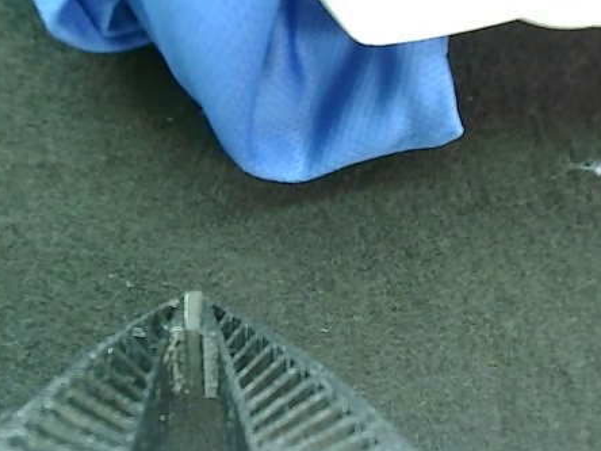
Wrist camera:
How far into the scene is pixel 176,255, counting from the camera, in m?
0.162 m

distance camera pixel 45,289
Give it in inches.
6.3 in

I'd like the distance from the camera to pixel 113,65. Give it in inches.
6.3 in

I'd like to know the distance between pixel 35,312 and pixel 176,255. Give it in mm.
40 mm

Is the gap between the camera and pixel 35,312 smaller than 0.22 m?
yes

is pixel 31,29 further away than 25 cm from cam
no

